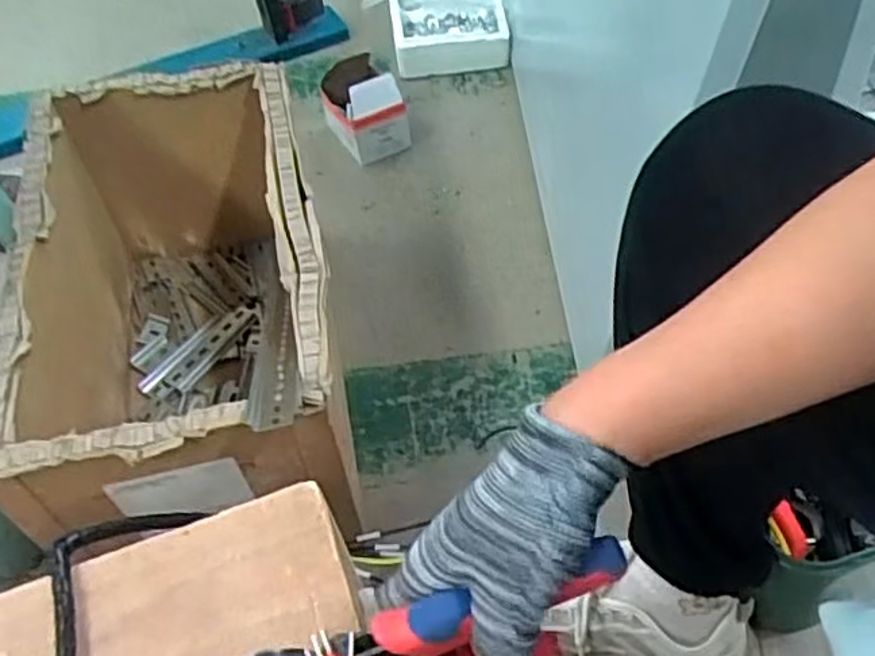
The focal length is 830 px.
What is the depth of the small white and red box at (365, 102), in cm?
111.4
